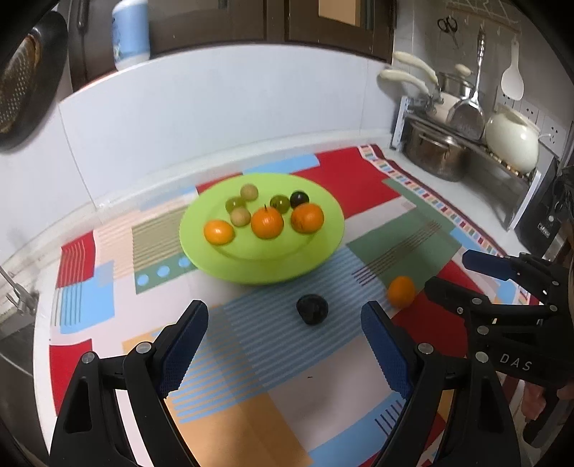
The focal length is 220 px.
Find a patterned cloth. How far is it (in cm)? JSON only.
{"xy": [359, 172], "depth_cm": 40.6}
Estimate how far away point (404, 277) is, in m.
0.21
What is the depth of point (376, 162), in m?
0.44
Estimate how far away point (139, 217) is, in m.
0.30
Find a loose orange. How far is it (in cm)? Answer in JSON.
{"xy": [402, 291], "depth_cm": 19.5}
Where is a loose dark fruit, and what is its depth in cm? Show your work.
Position in the image: (312, 309)
Endpoints: (305, 294), (321, 322)
Span in the image = sqrt((321 - 305)^2 + (322 - 294)^2) = 32 px
Real span: about 2.9 cm
Depth = focal length * real span / span in the image = 220 * 2.9 / 32 = 19.9 cm
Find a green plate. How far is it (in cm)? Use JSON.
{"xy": [222, 266], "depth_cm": 22.9}
